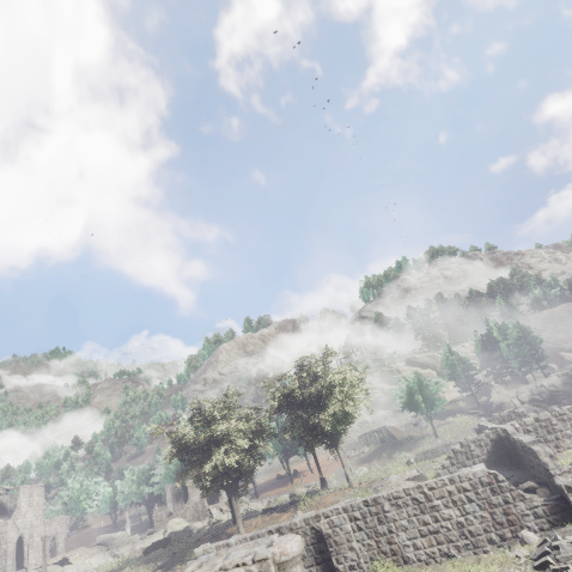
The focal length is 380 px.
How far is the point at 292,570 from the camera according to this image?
4.83m

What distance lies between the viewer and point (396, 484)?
2579 cm

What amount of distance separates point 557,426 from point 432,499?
1259 centimetres

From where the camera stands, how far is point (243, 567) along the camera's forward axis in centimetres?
450

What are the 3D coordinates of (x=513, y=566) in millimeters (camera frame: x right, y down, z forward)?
(8485, 10637, 14490)

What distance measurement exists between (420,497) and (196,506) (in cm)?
3985

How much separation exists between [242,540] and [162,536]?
105 ft

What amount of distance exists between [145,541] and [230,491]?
2423 cm

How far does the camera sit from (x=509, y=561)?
14872 mm

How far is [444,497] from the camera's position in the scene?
16.9 metres

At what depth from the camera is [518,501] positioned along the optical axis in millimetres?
16031

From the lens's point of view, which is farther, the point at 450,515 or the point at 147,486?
the point at 147,486

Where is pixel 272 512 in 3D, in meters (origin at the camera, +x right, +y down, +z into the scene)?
(-1.22, 18.38, 29.90)

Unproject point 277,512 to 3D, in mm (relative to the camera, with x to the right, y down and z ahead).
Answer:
(-830, 18136, 29528)

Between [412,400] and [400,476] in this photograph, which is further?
[412,400]

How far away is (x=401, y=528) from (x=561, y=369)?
266ft

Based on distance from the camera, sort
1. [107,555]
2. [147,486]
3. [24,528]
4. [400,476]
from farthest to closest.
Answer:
[147,486], [24,528], [107,555], [400,476]

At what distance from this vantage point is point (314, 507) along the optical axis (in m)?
27.8

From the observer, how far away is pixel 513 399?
5246 centimetres

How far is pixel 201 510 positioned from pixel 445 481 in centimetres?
4066

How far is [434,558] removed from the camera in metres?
16.3

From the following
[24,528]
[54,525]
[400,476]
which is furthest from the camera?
[54,525]
